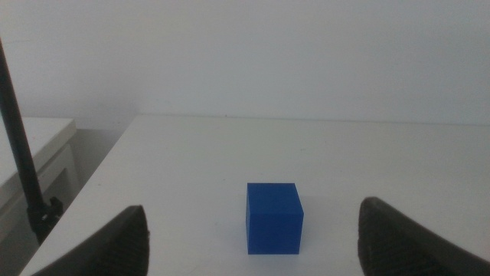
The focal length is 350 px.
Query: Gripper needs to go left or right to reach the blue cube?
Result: right
